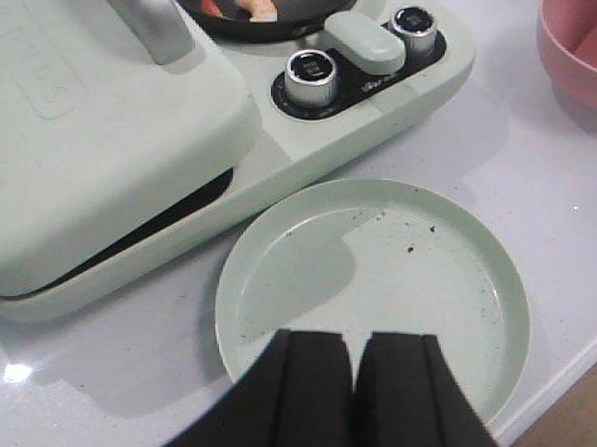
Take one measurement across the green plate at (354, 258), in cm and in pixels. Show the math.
Real span ≈ 18.5 cm
Opposite edges: (225, 265), (528, 316)
Span in pixels = √((528 - 225)² + (316 - 265)²) = 307 px
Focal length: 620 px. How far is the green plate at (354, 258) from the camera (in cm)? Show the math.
Depth = focal length × real span / span in pixels = 620 × 18.5 / 307 = 37.4 cm
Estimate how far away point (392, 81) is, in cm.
41.1
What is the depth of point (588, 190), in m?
0.45
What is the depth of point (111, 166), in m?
0.30
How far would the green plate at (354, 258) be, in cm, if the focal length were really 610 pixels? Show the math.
Depth = focal length × real span / span in pixels = 610 × 18.5 / 307 = 36.8 cm
